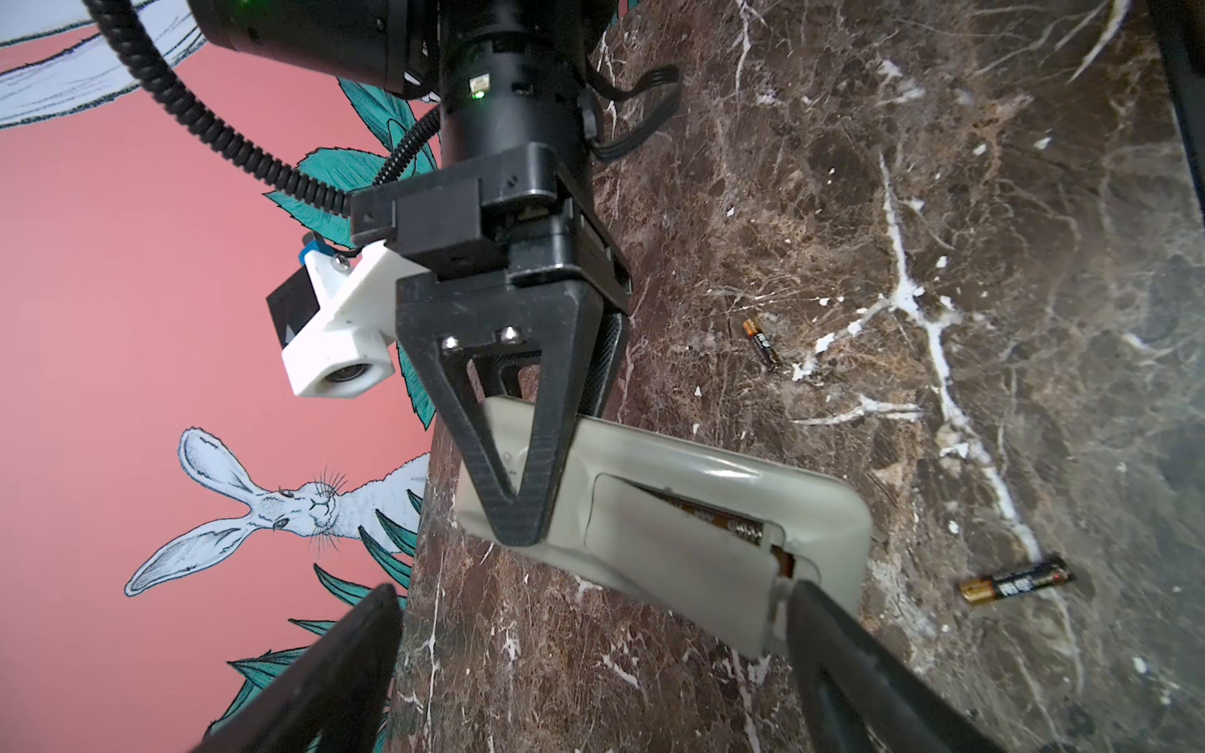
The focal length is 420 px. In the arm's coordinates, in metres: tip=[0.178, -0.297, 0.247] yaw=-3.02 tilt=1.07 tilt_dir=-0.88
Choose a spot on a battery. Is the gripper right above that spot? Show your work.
Battery: at (1048, 573)
Spot straight below the gripper: (688, 591)
Error right in the picture ≈ 0.076 m
Error up in the picture ≈ -0.003 m
Picture right, in the arm's axes = (cos(yaw), sin(yaw)) = (cos(-3.02), sin(-3.02)) = (-0.993, -0.121)
Picture up, in the arm's axes = (-sin(yaw), cos(yaw)) = (0.121, -0.993)
Move = error right × picture right + error up × picture up = 0.076 × (-0.993, -0.121) + (-0.003) × (0.121, -0.993) = (-0.076, -0.006) m
Goal = tip + move = (0.178, -0.297) + (-0.076, -0.006) = (0.102, -0.303) m
Distance to move = √((-0.076)² + (-0.006)²) = 0.076 m
Lined up (within 0.02 m)? 0.076 ≥ 0.02, so no
